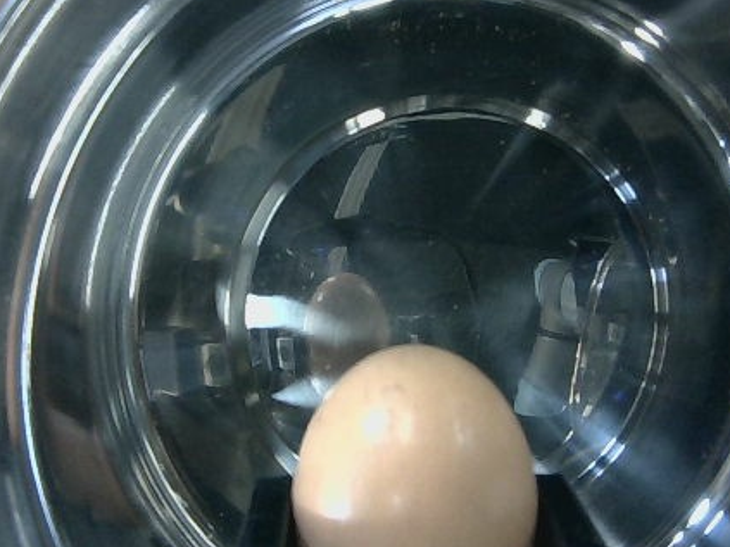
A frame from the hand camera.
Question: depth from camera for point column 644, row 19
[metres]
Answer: 0.215m.

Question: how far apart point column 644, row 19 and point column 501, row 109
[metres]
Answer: 0.047m.

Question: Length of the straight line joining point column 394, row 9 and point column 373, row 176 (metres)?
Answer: 0.049m.

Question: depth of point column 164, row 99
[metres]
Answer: 0.182m.

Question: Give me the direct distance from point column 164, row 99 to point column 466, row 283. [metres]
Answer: 0.108m.

